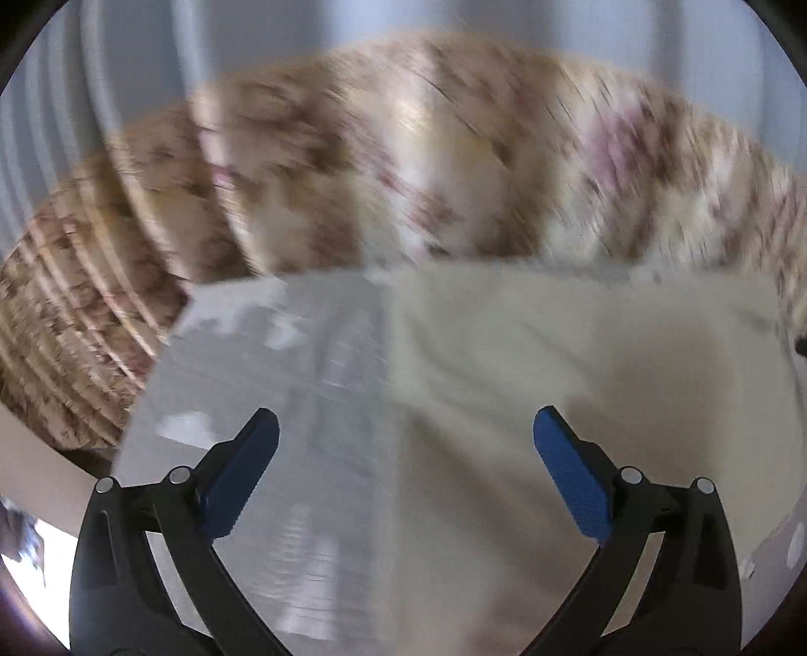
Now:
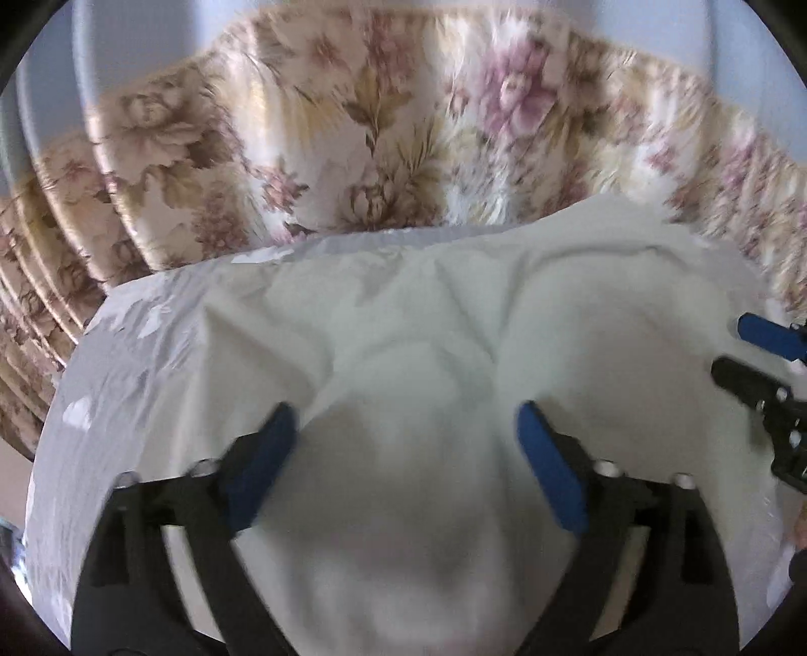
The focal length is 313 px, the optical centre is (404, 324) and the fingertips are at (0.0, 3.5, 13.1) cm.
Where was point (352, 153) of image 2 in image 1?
[490, 183]
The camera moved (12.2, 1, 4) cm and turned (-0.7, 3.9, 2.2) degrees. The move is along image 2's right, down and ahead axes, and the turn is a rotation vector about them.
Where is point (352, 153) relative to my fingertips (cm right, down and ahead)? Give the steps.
Match in image 1: (490, 183)
Lens distortion: too large to triangulate
Depth ~ 28.1 cm
Right of the camera ~ -5.2 cm
Down from the camera ~ -17.4 cm
From the fingertips = (right, down, depth) - fingertips = (-5.2, -17.4, 28.1) - (0.0, 3.5, 13.1) = (-5.2, -20.9, 15.0) cm
Between the fingers? no
